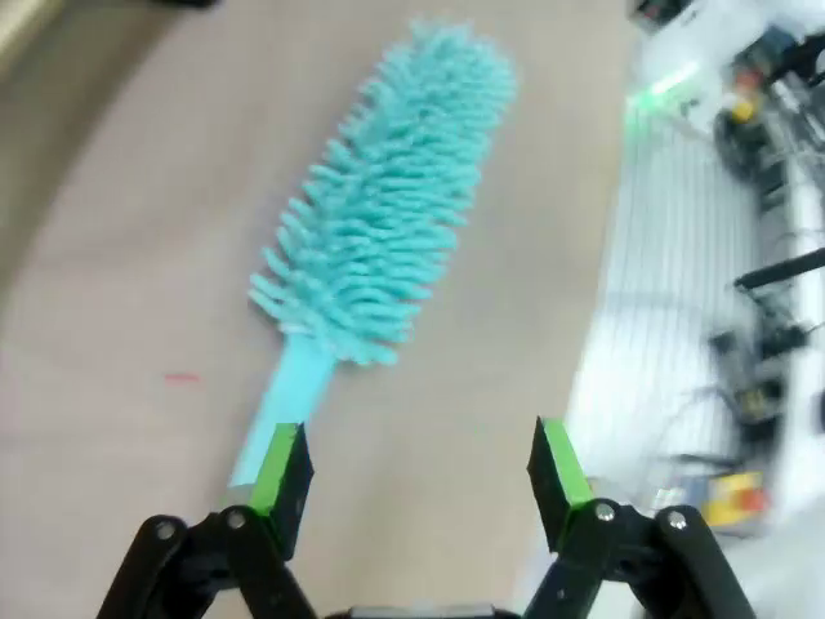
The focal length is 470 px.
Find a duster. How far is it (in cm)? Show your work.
Location: (380, 205)
Edges: (280, 219), (426, 298)
Size in the image = √((426 - 280)² + (298 - 219)²) = 166 px
Actual size ≈ 12.0 cm
Depth = focal length · actual size / size in the image = 470 · 12.0 / 166 = 34.0 cm
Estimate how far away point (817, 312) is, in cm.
63.7
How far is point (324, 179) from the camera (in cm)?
33.1
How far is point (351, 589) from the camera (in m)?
0.29
